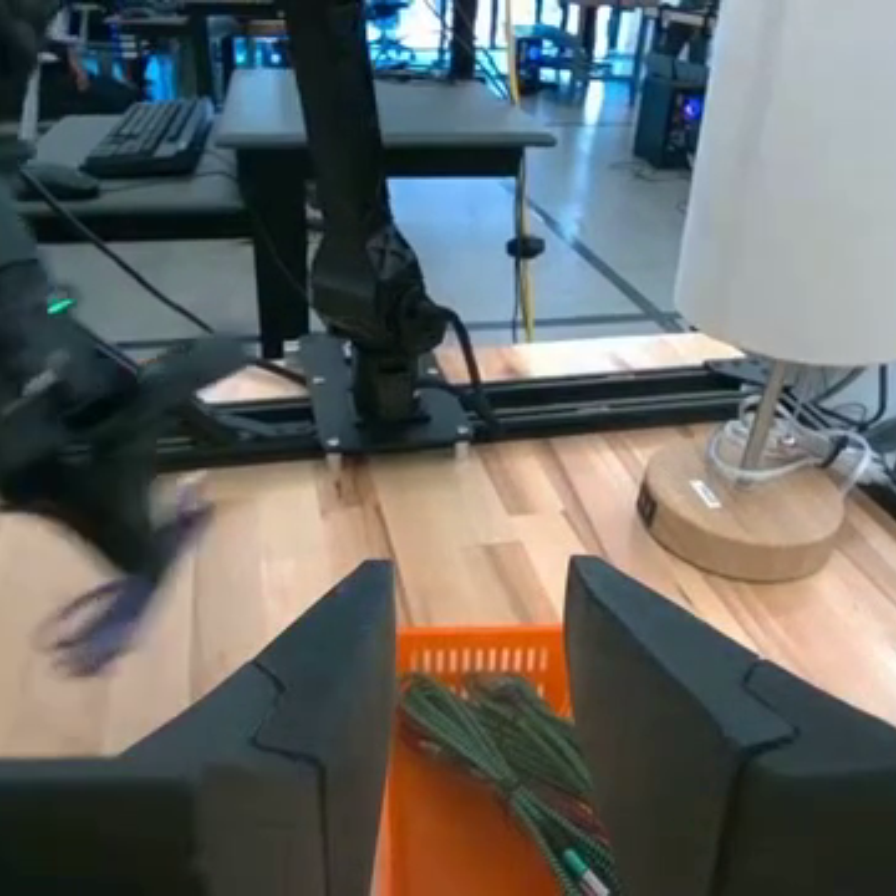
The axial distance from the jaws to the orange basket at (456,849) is 19 cm.
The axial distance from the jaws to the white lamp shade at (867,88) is 33 cm.
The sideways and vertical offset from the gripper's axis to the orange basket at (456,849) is 1 cm to the right and 25 cm down.
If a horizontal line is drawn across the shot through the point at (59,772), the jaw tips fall above it.
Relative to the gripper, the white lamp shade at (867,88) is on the right.
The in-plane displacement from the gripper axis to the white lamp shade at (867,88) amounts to 21 cm to the right and 8 cm up.
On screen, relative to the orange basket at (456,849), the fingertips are higher.
